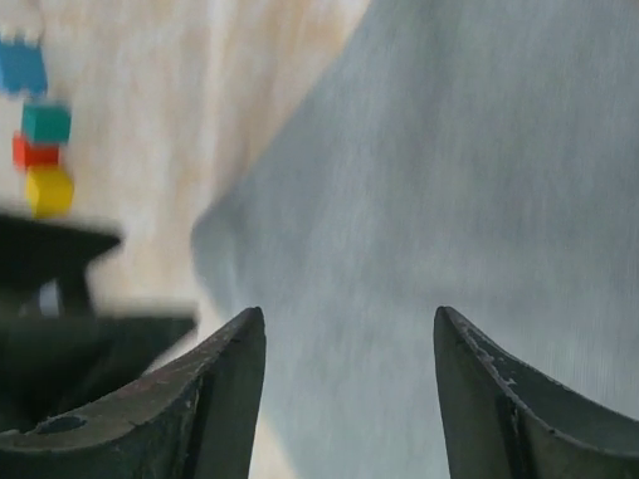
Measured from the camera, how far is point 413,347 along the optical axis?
0.728 feet

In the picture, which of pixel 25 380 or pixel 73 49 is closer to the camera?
pixel 25 380

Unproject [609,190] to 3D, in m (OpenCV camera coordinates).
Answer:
(0.090, -0.015, 0.161)

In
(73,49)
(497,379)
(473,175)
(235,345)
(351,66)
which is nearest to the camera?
(497,379)

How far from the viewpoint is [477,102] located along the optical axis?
0.19 meters

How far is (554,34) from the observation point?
16.7 centimetres

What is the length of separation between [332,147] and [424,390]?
111 mm

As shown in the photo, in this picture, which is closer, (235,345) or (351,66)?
(235,345)

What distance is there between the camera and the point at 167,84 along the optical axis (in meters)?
0.33

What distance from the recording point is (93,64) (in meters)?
0.39

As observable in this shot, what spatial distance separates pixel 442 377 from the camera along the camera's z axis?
0.439 feet

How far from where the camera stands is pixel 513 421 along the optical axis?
75 millimetres

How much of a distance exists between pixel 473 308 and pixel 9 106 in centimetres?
49.0

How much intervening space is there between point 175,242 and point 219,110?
0.09m

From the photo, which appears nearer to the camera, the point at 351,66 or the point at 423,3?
the point at 423,3

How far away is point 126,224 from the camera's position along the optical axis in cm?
38.4

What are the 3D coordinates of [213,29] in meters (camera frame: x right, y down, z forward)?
(-0.055, -0.110, 0.291)

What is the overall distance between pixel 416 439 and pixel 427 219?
0.09 m

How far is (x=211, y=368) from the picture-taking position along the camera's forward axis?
0.322 ft

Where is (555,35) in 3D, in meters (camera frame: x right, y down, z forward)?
(0.075, -0.065, 0.167)

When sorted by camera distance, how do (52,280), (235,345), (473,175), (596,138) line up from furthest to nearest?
(52,280)
(473,175)
(596,138)
(235,345)

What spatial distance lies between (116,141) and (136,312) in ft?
0.63

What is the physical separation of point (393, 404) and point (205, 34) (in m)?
0.21
